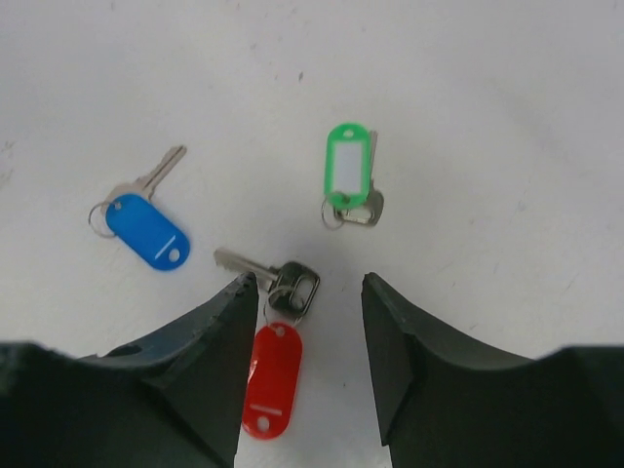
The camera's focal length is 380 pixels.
Checking: how far is the red key seen at (270, 374) from my camera right now? Its depth is about 15.9 centimeters.
Project the fingertip-to-blue key seen at (145, 230) vector onto the approach axis: how long is it? The blue key seen at (145, 230) is 3.7 centimeters ahead.
How far are the fingers' ends from the green key seen at (349, 175)? The green key seen at (349, 175) is 6.7 centimeters away.
